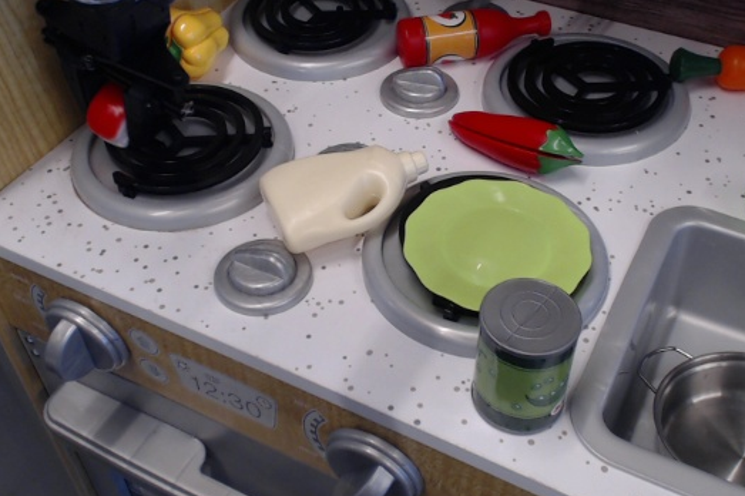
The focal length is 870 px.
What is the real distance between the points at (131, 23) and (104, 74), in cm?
4.9
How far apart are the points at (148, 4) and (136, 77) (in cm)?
4.4
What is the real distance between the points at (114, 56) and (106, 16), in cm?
2.9
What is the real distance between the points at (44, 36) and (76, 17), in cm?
5.6
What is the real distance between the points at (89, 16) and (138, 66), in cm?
3.6
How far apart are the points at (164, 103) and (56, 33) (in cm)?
7.9
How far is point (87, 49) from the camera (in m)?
0.471
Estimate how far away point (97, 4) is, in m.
0.429
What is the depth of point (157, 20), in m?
0.480
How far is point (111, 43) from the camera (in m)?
0.456
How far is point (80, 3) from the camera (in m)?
0.429
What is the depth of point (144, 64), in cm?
47.1
